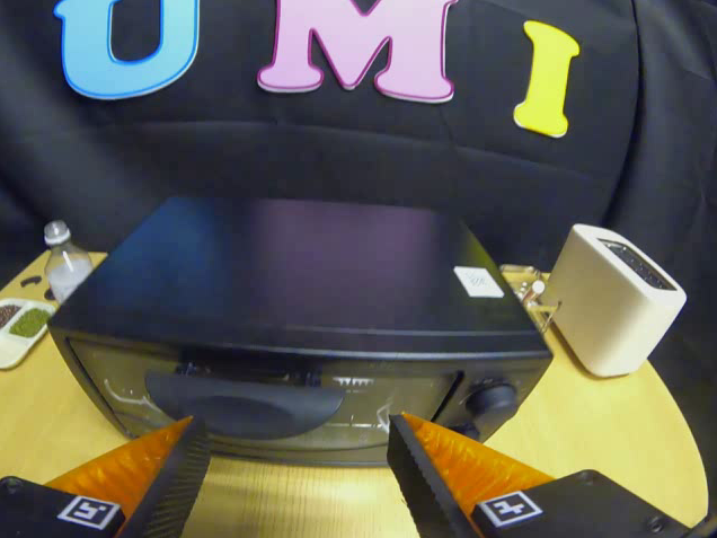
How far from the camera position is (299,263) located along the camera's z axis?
25.3 cm

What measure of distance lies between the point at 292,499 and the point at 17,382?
1.136ft

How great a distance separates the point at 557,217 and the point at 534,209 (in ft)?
0.277

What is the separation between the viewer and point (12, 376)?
273 millimetres

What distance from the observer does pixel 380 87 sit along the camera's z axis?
2.030ft

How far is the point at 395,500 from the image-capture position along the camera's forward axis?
0.810 feet

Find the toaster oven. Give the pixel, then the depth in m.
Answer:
(298, 328), 0.192 m

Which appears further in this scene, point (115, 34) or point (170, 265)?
point (115, 34)

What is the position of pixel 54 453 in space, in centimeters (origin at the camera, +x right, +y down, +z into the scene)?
(-27.5, 20.4, 21.4)

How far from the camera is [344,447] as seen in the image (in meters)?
0.241

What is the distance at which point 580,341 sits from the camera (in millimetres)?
436

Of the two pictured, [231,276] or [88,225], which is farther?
[88,225]

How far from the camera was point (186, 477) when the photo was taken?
96 millimetres

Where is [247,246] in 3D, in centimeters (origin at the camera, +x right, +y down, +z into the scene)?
(-8.2, -2.0, 26.7)

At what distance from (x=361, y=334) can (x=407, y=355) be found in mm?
28

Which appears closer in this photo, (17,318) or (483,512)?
(483,512)

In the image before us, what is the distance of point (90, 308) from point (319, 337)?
5.52 inches

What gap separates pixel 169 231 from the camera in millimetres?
276
